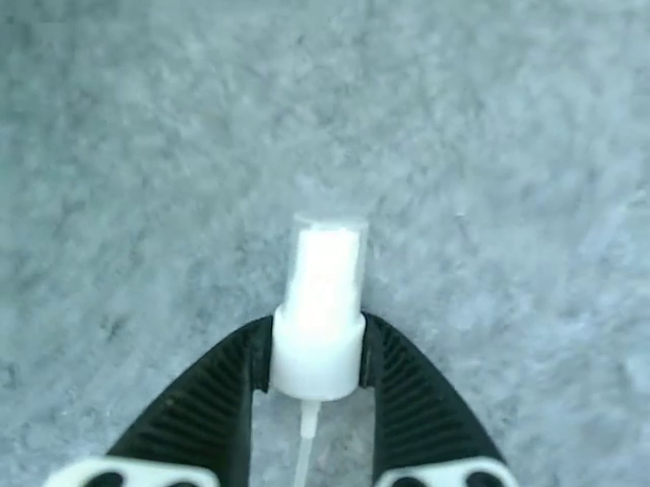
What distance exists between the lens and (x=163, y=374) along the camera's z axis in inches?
5.20

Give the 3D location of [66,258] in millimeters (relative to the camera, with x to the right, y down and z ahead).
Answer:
(-73, 4, 124)

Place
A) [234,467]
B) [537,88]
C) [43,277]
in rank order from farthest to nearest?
1. [43,277]
2. [537,88]
3. [234,467]

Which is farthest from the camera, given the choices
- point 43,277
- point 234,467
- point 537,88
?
point 43,277

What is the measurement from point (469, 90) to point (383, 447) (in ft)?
0.247

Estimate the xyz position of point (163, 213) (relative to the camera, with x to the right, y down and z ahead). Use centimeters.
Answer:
(-4.4, -0.8, 11.7)

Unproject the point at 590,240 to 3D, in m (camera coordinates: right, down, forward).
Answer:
(0.059, -0.001, 0.107)

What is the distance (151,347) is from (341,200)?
0.228 ft

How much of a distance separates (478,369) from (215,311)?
0.235ft

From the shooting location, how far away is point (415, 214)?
0.110 meters

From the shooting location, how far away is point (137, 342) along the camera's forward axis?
13.0 cm

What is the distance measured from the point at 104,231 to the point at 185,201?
0.025m

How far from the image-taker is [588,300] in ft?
0.366

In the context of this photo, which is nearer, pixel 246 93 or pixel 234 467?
pixel 234 467

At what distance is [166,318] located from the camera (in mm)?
126

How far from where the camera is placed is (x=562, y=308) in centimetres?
11.3

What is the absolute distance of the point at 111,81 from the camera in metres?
0.109

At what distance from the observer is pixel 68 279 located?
0.415 feet

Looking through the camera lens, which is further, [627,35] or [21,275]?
[21,275]

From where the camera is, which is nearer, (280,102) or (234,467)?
(234,467)

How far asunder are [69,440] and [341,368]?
9.8cm

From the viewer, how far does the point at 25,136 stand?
0.115m
